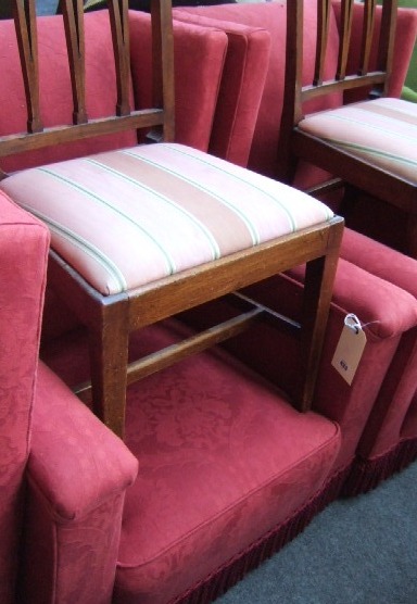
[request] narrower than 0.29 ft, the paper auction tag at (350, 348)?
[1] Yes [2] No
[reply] [1] Yes
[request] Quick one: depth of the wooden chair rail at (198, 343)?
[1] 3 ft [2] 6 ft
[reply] [2] 6 ft
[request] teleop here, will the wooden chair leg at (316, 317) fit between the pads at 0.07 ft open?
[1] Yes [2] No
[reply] [2] No
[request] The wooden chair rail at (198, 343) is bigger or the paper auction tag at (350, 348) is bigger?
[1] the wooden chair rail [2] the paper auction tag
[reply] [1] the wooden chair rail
